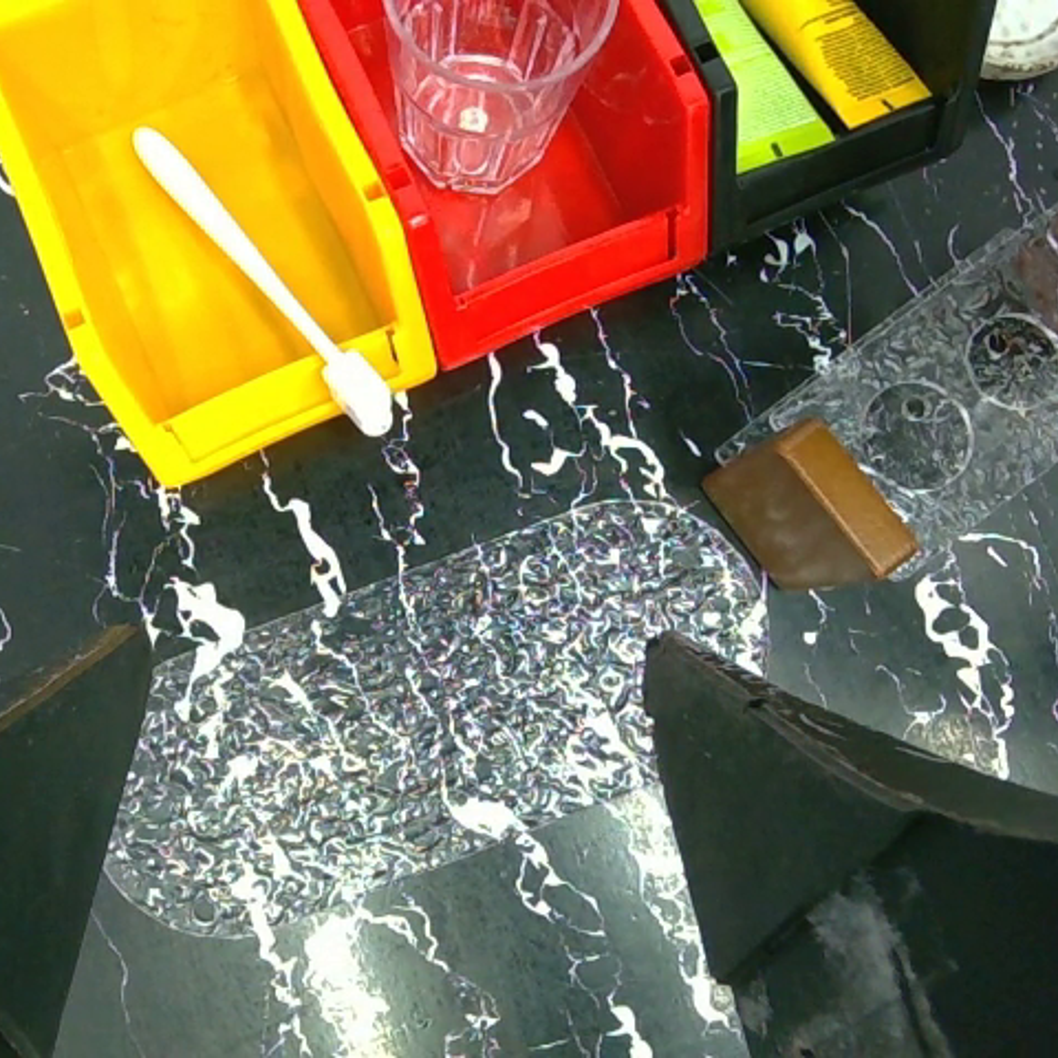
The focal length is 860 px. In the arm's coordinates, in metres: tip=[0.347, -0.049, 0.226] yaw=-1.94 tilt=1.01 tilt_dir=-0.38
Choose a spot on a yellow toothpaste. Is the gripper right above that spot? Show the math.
Yellow toothpaste: at (840, 49)
Going straight down, the gripper lands at: (389, 655)
Offset right in the picture ≈ 0.181 m
Offset up in the picture ≈ 0.246 m
Picture right, in the arm's axes = (cos(yaw), sin(yaw)) = (cos(-1.94), sin(-1.94)) = (-0.361, -0.933)
Picture up, in the arm's axes = (-sin(yaw), cos(yaw)) = (0.933, -0.361)
Move = offset right * picture right + offset up * picture up = 0.181 * (-0.361, -0.933) + 0.246 * (0.933, -0.361) = (0.164, -0.258) m
New position = tip + move = (0.347, -0.049) + (0.164, -0.258) = (0.511, -0.307) m
Length of the move = sqrt(0.164^2 + (-0.258)^2) = 0.306 m
Lined up (within 0.02 m)? 0.306 >= 0.02, so no
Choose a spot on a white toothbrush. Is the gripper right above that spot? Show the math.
White toothbrush: at (256, 265)
Going straight down, the gripper lands at: (389, 655)
Offset right in the picture ≈ -0.055 m
Offset up in the picture ≈ 0.153 m
Picture right, in the arm's axes = (cos(yaw), sin(yaw)) = (cos(-1.94), sin(-1.94)) = (-0.361, -0.933)
Picture up, in the arm's axes = (-sin(yaw), cos(yaw)) = (0.933, -0.361)
Move = offset right * picture right + offset up * picture up = -0.055 * (-0.361, -0.933) + 0.153 * (0.933, -0.361) = (0.163, -0.004) m
New position = tip + move = (0.347, -0.049) + (0.163, -0.004) = (0.510, -0.053) m
Length of the move = sqrt(0.163^2 + (-0.004)^2) = 0.163 m
Lined up (within 0.02 m)? 0.163 >= 0.02, so no
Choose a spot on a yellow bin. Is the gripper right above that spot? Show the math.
Yellow bin: at (91, 133)
Going straight down, the gripper lands at: (389, 655)
Offset right in the picture ≈ -0.136 m
Offset up in the picture ≈ 0.228 m
Picture right, in the arm's axes = (cos(yaw), sin(yaw)) = (cos(-1.94), sin(-1.94)) = (-0.361, -0.933)
Picture up, in the arm's axes = (-sin(yaw), cos(yaw)) = (0.933, -0.361)
Move = offset right * picture right + offset up * picture up = -0.136 * (-0.361, -0.933) + 0.228 * (0.933, -0.361) = (0.262, 0.045) m
New position = tip + move = (0.347, -0.049) + (0.262, 0.045) = (0.609, -0.004) m
Length of the move = sqrt(0.262^2 + 0.045^2) = 0.266 m
Lined up (within 0.02 m)? 0.266 >= 0.02, so no
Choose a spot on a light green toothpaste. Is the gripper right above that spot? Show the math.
Light green toothpaste: at (768, 78)
Going straight down, the gripper lands at: (389, 655)
Offset right in the picture ≈ 0.151 m
Offset up in the picture ≈ 0.233 m
Picture right, in the arm's axes = (cos(yaw), sin(yaw)) = (cos(-1.94), sin(-1.94)) = (-0.361, -0.933)
Picture up, in the arm's axes = (-sin(yaw), cos(yaw)) = (0.933, -0.361)
Move = offset right * picture right + offset up * picture up = 0.151 * (-0.361, -0.933) + 0.233 * (0.933, -0.361) = (0.163, -0.225) m
New position = tip + move = (0.347, -0.049) + (0.163, -0.225) = (0.510, -0.274) m
Length of the move = sqrt(0.163^2 + (-0.225)^2) = 0.278 m
Lined up (within 0.02 m)? 0.278 >= 0.02, so no
